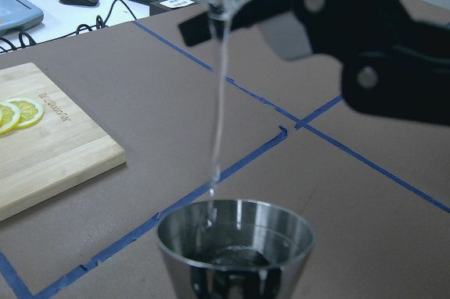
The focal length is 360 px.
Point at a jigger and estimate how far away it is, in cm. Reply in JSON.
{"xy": [234, 279], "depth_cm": 9.9}
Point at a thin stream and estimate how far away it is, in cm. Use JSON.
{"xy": [220, 107], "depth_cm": 51.4}
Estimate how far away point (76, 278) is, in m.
0.309
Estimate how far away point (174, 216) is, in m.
0.128
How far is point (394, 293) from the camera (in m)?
0.331
